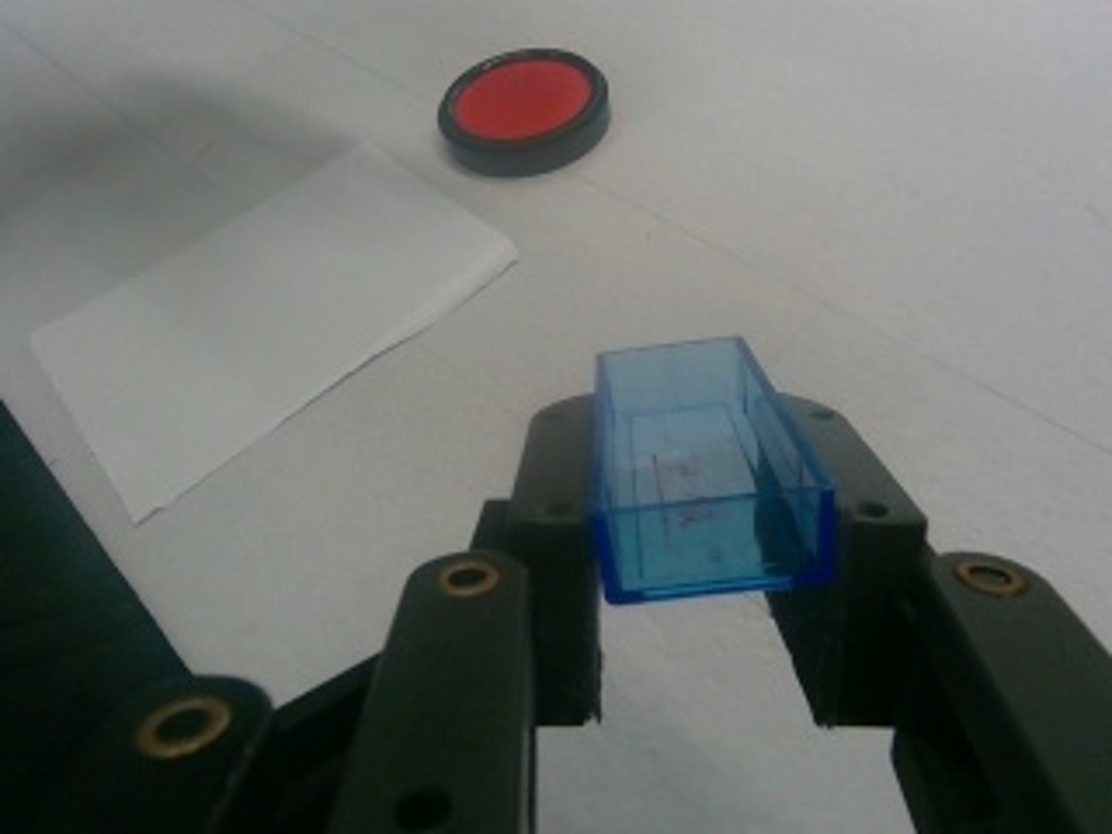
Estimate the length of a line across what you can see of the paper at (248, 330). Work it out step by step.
Actual span ≈ 14.8 cm
Endpoints: (81, 430), (457, 207)
Apparent span = √((457 − 81)² + (430 − 207)²) = 437 px
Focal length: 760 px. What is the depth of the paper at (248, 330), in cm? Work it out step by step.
Distance from the camera = focal length × actual span / apparent span = 760 × 14.8 / 437 = 25.7 cm
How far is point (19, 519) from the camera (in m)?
0.233
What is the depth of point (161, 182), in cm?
31.8
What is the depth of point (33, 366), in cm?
26.4
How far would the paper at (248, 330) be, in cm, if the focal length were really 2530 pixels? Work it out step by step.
Distance from the camera = focal length × actual span / apparent span = 2530 × 14.8 / 437 = 85.7 cm
